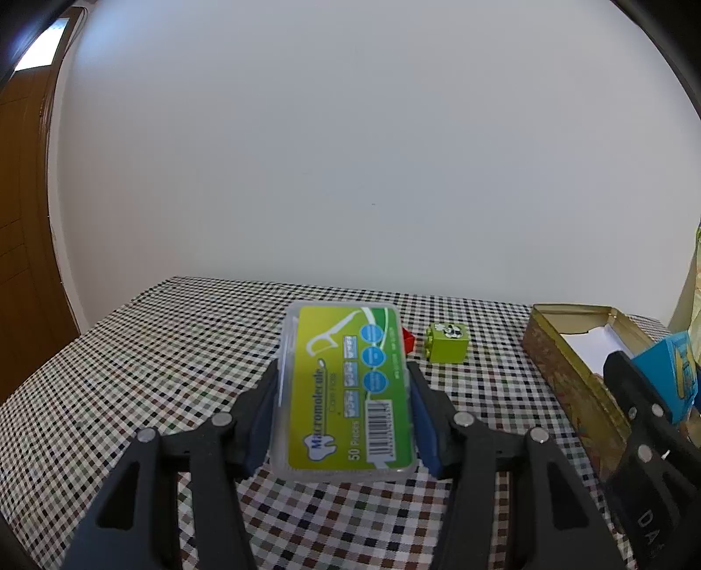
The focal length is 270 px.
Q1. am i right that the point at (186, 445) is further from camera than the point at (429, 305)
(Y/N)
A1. N

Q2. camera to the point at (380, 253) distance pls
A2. Approximately 44.9 centimeters.

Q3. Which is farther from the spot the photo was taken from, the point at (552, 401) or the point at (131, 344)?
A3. The point at (131, 344) is further away.

